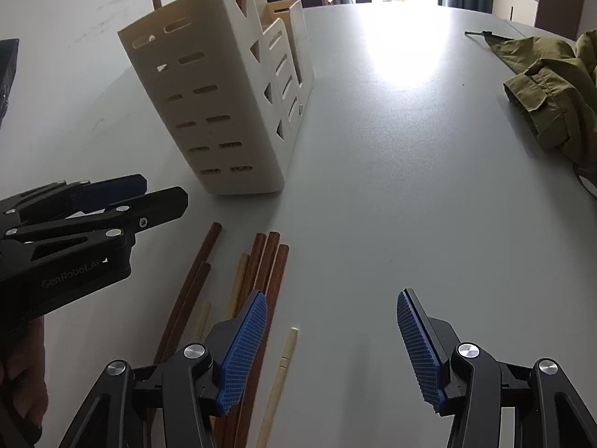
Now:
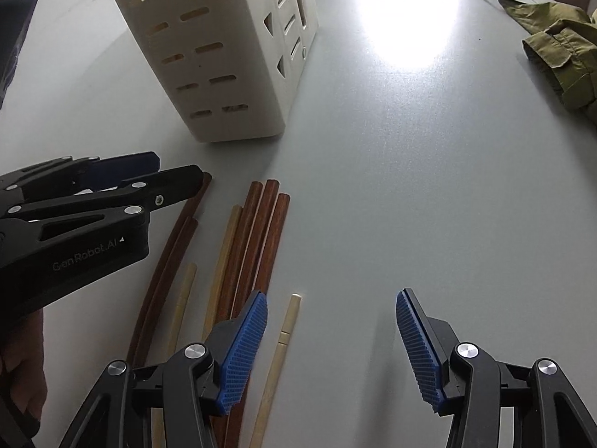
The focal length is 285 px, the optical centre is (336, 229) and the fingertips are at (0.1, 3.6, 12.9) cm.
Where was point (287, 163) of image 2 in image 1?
[287, 215]
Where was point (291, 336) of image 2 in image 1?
[290, 361]
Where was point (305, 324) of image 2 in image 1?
[303, 354]
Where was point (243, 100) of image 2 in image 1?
[248, 162]
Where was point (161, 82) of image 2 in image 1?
[176, 142]
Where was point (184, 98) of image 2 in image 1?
[196, 157]
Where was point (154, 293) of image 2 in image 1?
[173, 326]
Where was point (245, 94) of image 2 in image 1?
[249, 156]
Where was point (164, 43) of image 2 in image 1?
[179, 111]
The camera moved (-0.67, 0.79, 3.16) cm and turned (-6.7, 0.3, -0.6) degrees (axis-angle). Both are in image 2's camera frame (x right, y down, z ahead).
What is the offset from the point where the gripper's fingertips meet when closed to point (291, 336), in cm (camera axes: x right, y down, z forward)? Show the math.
Same point in image 1: (290, 361)
Lens distortion: too large to triangulate
Depth ≈ 12.9 cm
Right of the camera ≈ -2.2 cm
Down from the camera ≈ 5.1 cm
From the fingertips = (right, down, depth) - fingertips = (-2.2, 5.1, 12.9) - (0.1, 3.6, 12.9) = (-2.3, 1.5, 0.0) cm
Between the fingers? maybe
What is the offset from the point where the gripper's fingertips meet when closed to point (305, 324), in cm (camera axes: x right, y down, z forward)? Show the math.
Same point in image 1: (303, 354)
Lens distortion: too large to triangulate
Depth ≈ 13.1 cm
Right of the camera ≈ -1.5 cm
Down from the camera ≈ 4.6 cm
From the fingertips = (right, down, depth) - fingertips = (-1.5, 4.6, 13.1) - (0.1, 3.6, 12.9) = (-1.6, 1.0, 0.2) cm
Between the fingers? yes
